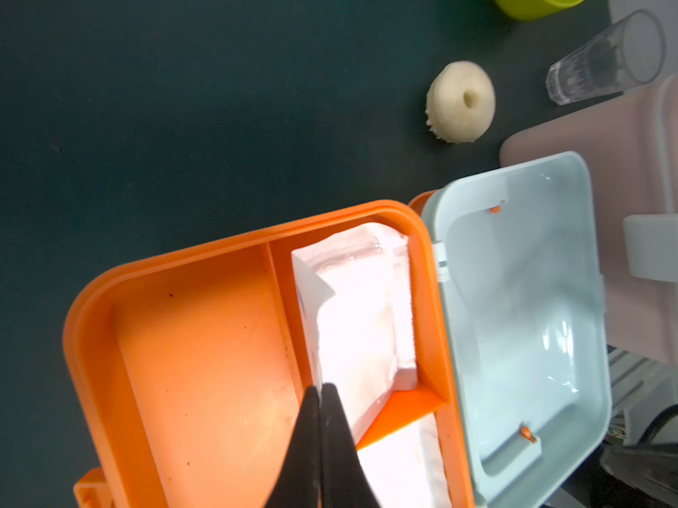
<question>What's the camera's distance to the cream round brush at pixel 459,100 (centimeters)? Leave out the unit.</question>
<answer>26.6</answer>
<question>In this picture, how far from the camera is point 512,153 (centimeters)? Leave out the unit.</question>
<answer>30.1</answer>
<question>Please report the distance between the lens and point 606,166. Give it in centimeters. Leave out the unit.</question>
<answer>23.2</answer>
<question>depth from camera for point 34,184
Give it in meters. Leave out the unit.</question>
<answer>0.183</answer>
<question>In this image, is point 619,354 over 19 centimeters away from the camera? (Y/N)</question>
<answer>Y</answer>
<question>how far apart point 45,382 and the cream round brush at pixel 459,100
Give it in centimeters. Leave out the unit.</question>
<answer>39.8</answer>
